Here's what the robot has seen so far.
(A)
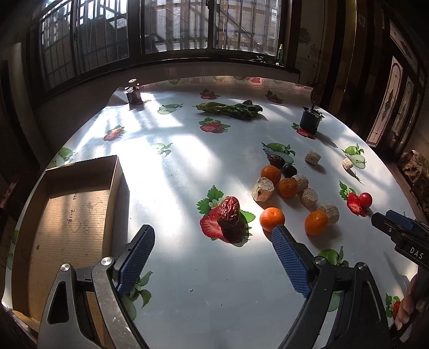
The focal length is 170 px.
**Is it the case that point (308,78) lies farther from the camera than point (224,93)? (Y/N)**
Y.

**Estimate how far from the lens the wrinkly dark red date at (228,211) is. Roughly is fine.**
Approximately 0.19 meters.

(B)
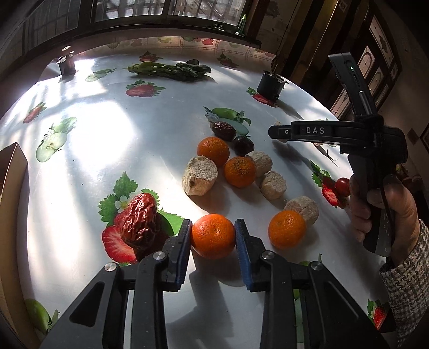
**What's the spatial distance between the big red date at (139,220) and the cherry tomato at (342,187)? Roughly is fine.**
Approximately 0.27 meters.

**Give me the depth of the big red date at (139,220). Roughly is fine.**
Approximately 0.10 meters.

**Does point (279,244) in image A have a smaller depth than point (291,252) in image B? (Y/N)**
Y.

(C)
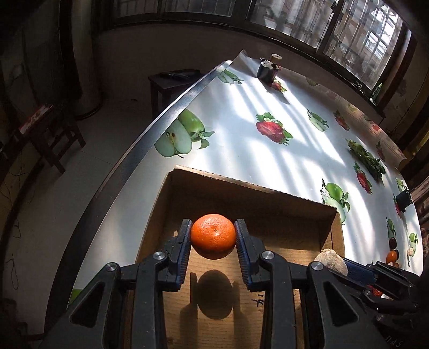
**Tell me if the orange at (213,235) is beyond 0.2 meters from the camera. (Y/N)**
N.

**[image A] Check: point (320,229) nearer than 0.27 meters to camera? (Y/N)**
Y.

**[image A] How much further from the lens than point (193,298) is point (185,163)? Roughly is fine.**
Approximately 0.15 meters.

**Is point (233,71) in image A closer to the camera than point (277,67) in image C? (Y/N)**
N.

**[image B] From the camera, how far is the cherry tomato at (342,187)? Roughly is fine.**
Approximately 0.20 meters.

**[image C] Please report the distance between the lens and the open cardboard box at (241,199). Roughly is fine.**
Approximately 0.17 meters.

